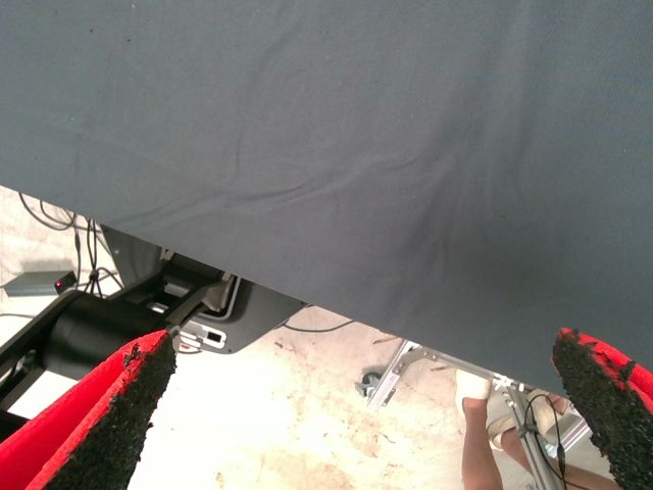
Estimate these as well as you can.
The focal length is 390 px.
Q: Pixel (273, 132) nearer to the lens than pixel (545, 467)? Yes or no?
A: yes
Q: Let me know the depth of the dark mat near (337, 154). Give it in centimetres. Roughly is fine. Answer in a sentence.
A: It's about 28 cm away.
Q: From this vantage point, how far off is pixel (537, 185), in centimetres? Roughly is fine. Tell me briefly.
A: Looks like 28 cm.
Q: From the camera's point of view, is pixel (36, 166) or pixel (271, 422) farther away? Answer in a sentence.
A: Pixel (271, 422), it's more distant.
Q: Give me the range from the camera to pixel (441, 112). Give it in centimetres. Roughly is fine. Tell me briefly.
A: About 26 cm from the camera.
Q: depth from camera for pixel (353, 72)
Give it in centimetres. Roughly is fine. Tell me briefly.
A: Looks like 26 cm.
